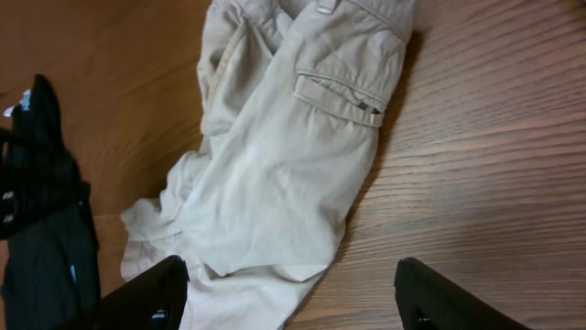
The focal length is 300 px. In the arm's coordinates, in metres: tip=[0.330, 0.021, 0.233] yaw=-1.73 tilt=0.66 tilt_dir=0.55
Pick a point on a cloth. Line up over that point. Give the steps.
Cloth: at (299, 65)
Spot straight below the gripper: (396, 210)
Error right in the picture ~ -0.049 m
Error up in the picture ~ 0.115 m
Picture right, in the arm's axes = (cos(yaw), sin(yaw)) = (cos(-1.73), sin(-1.73)) = (-0.159, -0.987)
Picture up, in the arm's axes = (-sin(yaw), cos(yaw)) = (0.987, -0.159)
Move = error right * picture right + error up * picture up = -0.049 * (-0.159, -0.987) + 0.115 * (0.987, -0.159) = (0.121, 0.030) m
Goal = tip + move = (0.330, 0.021) + (0.121, 0.030) = (0.451, 0.051) m
Length of the move = sqrt(0.121**2 + 0.030**2) = 0.125 m
Lined up before moving (within 0.02 m)? 0.125 >= 0.02, so no
